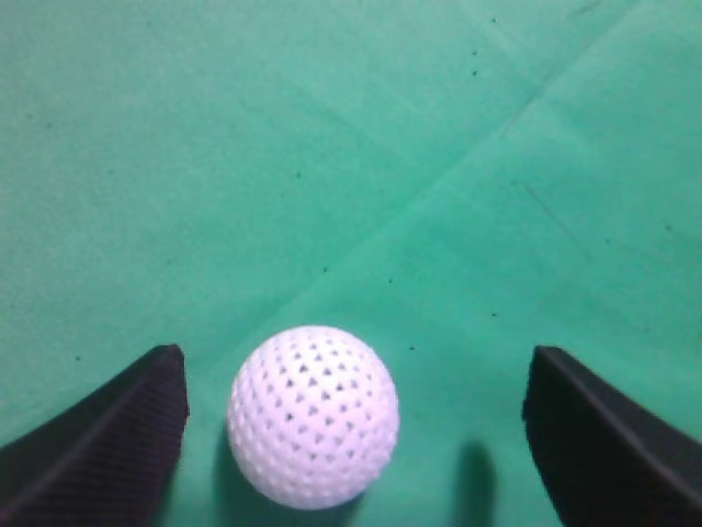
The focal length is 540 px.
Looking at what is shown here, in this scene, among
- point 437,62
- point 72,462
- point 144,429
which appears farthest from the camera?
point 437,62

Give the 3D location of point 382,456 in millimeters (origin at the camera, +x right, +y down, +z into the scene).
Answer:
(7, 46, 119)

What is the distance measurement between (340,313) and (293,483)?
0.183 ft

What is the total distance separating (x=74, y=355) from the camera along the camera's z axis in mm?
150

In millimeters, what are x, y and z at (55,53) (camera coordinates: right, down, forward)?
(-86, -56, 159)

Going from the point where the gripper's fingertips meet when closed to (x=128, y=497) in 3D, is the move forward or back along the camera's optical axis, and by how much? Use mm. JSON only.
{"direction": "back", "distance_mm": 28}

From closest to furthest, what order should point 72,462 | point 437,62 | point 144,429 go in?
point 72,462 < point 144,429 < point 437,62

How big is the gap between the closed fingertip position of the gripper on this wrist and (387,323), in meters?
0.041

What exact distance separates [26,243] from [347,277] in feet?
0.296

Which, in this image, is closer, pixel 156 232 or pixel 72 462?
pixel 72 462

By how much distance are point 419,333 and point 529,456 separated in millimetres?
48

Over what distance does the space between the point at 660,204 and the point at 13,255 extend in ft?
0.638

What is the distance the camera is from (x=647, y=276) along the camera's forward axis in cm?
17.1

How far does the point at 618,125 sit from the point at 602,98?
0.40 inches

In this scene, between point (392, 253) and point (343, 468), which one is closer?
point (343, 468)

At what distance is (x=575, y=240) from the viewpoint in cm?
16.9

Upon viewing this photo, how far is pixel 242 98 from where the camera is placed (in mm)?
163

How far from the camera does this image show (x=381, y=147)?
16.6 centimetres

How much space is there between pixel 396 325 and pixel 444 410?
0.028m

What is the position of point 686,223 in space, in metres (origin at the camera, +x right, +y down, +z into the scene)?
(0.107, -0.007, 0.174)

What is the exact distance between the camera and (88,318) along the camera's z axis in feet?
0.497

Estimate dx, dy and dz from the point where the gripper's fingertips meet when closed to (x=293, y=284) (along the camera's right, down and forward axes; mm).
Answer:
(-19, -20, 38)

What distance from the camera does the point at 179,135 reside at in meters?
0.160

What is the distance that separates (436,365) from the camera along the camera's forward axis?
16.0cm

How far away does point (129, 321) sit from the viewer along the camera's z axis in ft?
0.501

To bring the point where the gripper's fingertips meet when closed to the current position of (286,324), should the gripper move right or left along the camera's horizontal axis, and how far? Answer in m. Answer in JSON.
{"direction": "left", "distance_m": 0.021}

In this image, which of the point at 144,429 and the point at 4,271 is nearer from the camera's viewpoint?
the point at 144,429
